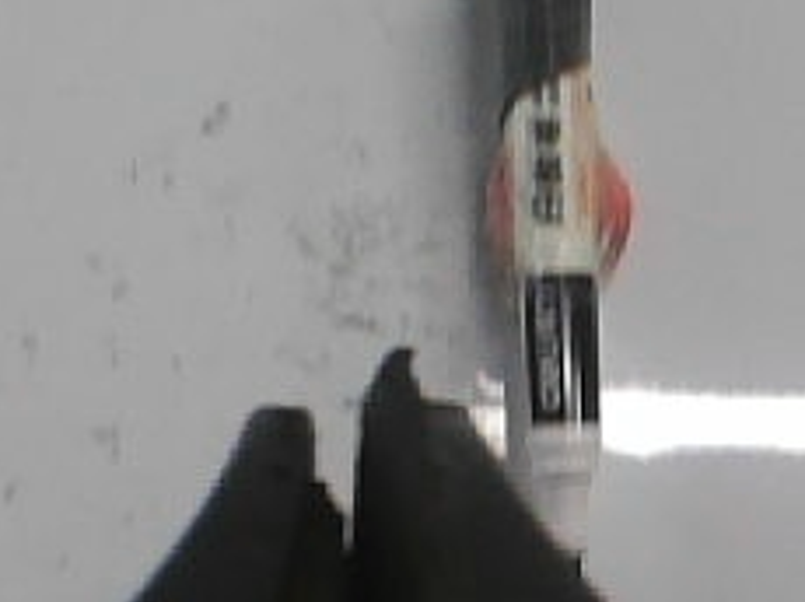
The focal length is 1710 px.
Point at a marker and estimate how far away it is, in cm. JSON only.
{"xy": [554, 180], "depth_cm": 32.5}
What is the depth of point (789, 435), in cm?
34.2
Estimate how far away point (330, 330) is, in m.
0.346
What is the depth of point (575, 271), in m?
0.321
